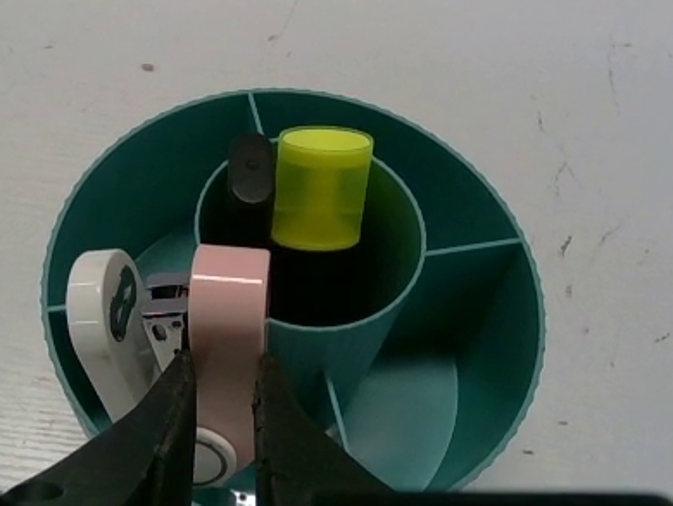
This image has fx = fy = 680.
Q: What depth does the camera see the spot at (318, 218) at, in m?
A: Close to 0.188 m.
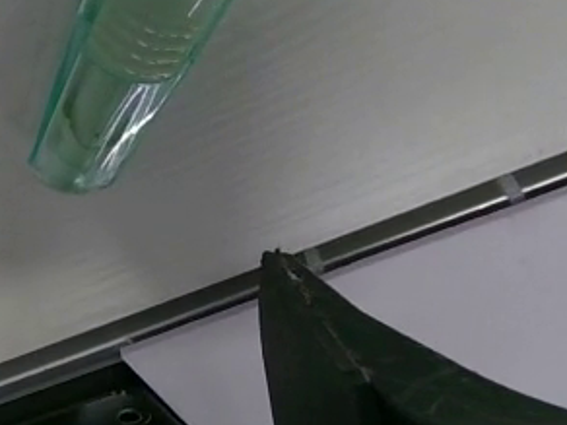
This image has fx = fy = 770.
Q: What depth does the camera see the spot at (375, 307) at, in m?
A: Close to 0.225 m.
